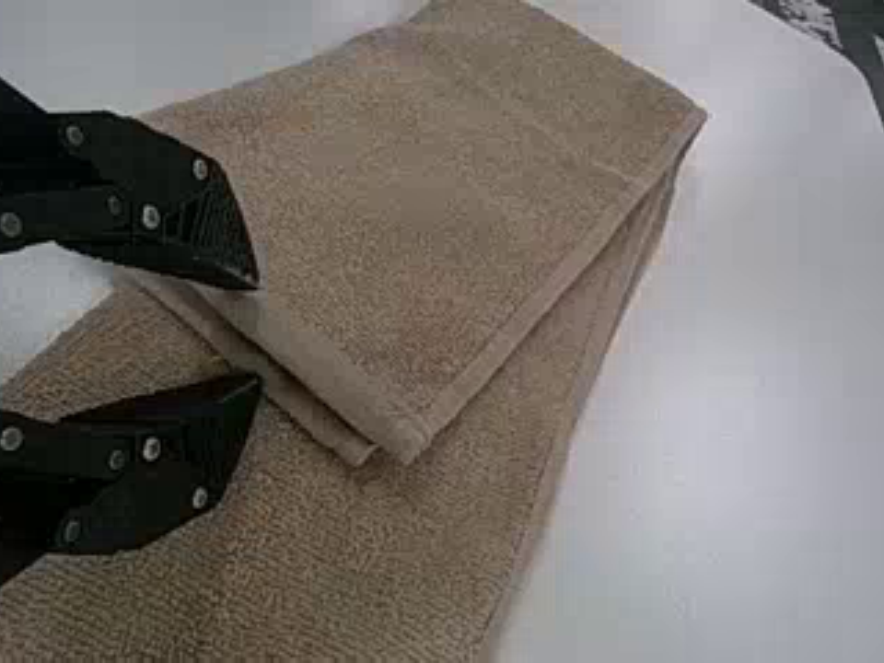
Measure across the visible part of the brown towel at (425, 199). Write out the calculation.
Real size ≈ 16.5 cm
Endpoints: (286, 72), (544, 309)
Size in the image = √((544 − 286)² + (309 − 72)²) = 350 px
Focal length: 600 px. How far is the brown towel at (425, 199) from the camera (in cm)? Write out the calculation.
Depth = focal length × real size ÷ size in the image = 600 × 16.5 ÷ 350 = 28.3 cm
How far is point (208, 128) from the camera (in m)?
0.254
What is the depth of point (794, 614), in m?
0.235
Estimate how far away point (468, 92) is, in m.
0.321
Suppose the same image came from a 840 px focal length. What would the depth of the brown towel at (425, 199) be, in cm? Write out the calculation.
Depth = focal length × real size ÷ size in the image = 840 × 16.5 ÷ 350 = 39.6 cm
